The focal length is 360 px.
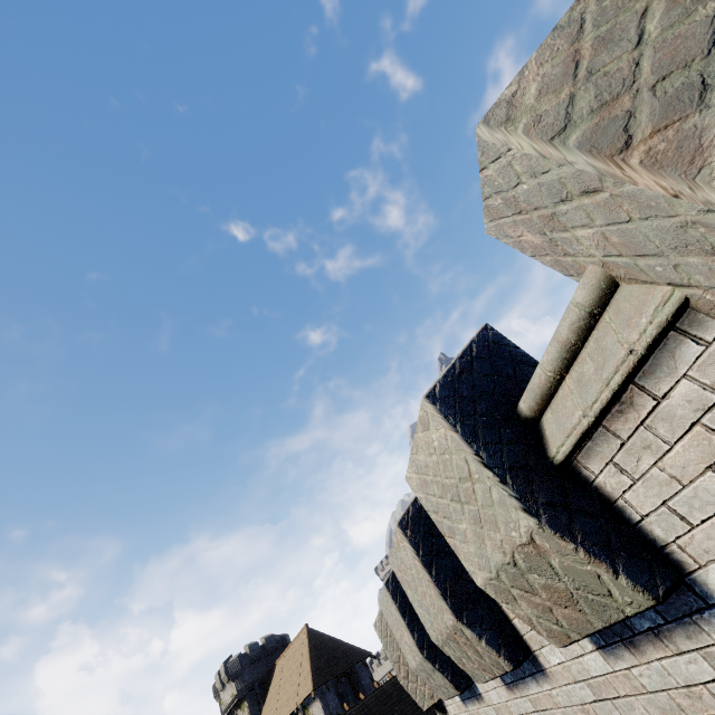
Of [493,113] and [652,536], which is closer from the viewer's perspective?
[493,113]

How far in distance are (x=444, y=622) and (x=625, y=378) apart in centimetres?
381

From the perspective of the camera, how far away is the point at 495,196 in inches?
81.8

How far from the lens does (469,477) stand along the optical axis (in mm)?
2674

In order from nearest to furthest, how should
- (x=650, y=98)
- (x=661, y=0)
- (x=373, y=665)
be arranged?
(x=650, y=98), (x=661, y=0), (x=373, y=665)

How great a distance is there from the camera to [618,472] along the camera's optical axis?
216 centimetres

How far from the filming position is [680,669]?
7.29 feet

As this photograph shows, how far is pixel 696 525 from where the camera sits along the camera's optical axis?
187 cm

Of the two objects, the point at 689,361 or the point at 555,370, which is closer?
the point at 689,361

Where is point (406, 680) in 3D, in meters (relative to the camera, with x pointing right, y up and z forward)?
(1.05, -7.00, 7.73)

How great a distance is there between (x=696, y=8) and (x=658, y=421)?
5.58 feet

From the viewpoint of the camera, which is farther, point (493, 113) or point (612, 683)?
point (612, 683)

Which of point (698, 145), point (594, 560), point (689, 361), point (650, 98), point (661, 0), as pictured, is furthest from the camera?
point (594, 560)

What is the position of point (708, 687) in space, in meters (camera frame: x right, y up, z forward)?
(2.06, -1.94, 2.10)

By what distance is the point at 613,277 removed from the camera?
1.87m

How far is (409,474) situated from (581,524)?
1.71m

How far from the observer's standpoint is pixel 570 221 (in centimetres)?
170

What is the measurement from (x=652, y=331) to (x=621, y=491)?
1093mm

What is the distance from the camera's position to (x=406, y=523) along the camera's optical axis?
4.64m

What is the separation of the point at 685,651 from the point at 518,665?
6.69 ft

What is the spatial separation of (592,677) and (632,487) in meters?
2.12

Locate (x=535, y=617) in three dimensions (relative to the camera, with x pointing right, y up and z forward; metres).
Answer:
(1.38, -2.02, 2.77)

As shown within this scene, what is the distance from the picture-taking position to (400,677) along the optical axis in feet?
25.7
